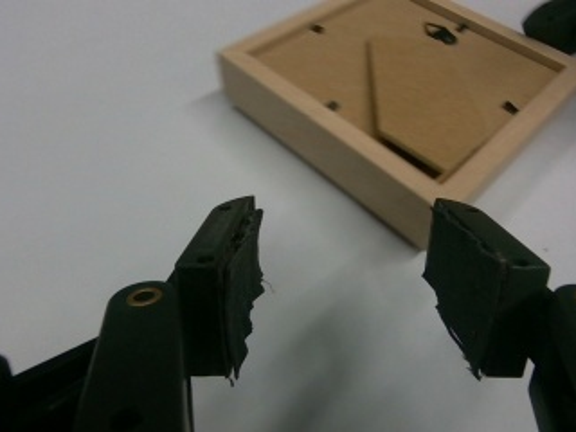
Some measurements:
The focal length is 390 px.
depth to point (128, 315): 2.6 in
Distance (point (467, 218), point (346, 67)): 4.4 in
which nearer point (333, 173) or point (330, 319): Point (330, 319)
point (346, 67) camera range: 6.9 in
